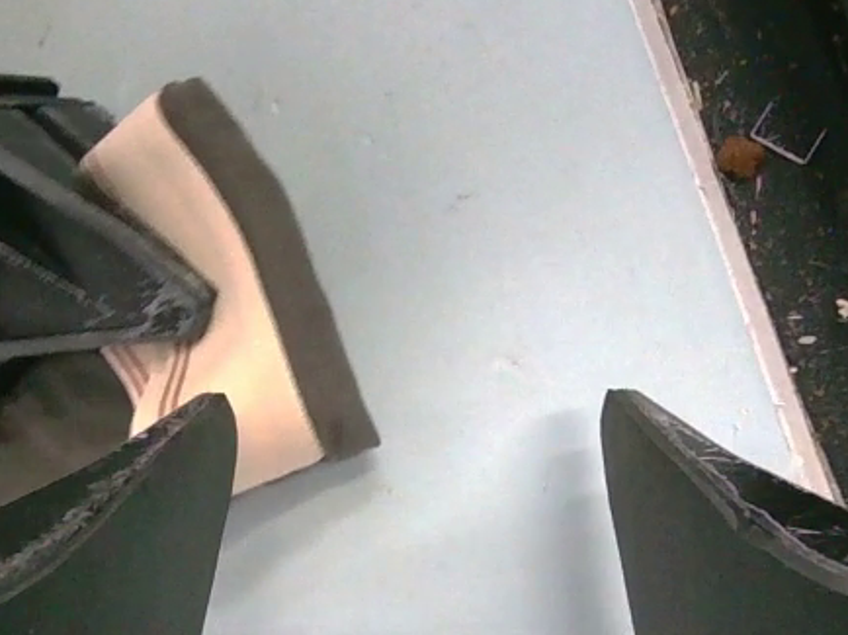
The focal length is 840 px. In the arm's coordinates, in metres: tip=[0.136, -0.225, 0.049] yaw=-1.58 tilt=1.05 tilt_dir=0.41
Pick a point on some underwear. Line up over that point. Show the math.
Underwear: pixel (254, 327)
Going straight down, the gripper lands at: (522, 402)
Offset right in the image: about -0.050 m
Offset up in the image: about 0.017 m
Image right, in the arm's axes = (cos(yaw), sin(yaw)) = (cos(-1.58), sin(-1.58)) = (-0.009, -1.000)
Image up, in the arm's axes = (-sin(yaw), cos(yaw)) = (1.000, -0.009)
Move = offset right * image right + offset up * image up = -0.050 * (-0.009, -1.000) + 0.017 * (1.000, -0.009) = (0.017, 0.050) m
Goal = tip + move = (0.136, -0.225) + (0.017, 0.050) = (0.153, -0.175) m
Distance to move = sqrt(0.017^2 + 0.050^2) = 0.053 m
Already lined up (within 0.02 m)? 0.053 >= 0.02, so no
